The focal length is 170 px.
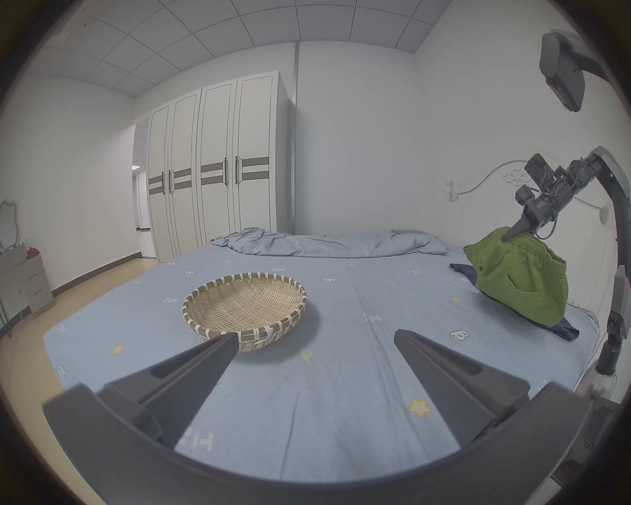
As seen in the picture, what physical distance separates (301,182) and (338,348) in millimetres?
1757

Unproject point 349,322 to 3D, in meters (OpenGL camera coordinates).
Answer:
(0.083, -0.171, -0.395)

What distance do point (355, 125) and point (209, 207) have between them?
5.634 ft

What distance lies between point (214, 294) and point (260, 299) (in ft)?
0.430

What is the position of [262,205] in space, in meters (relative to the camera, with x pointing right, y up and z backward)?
(-0.444, 0.393, -1.371)

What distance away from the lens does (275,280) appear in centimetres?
48.5

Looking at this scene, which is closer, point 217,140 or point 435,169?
point 217,140

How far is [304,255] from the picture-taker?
0.893 meters

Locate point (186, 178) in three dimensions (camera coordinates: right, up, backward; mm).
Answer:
(-1224, 705, -1296)

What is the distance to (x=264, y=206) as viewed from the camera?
1373 mm

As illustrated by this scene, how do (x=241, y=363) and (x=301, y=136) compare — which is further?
(x=301, y=136)

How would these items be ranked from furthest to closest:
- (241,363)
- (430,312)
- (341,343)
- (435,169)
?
(435,169), (430,312), (341,343), (241,363)

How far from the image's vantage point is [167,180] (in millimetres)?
1290

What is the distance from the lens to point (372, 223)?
186.1cm

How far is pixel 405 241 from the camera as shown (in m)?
0.996

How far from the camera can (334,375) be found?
254mm

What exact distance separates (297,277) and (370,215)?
1476 millimetres

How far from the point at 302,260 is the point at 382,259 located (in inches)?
16.50

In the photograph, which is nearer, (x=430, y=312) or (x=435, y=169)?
(x=430, y=312)

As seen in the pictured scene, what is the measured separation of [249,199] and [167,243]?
1129mm

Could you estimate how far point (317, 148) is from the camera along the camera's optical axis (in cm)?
165.6

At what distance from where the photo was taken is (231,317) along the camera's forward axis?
0.391 meters

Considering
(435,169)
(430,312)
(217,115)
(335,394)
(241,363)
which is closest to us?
(335,394)
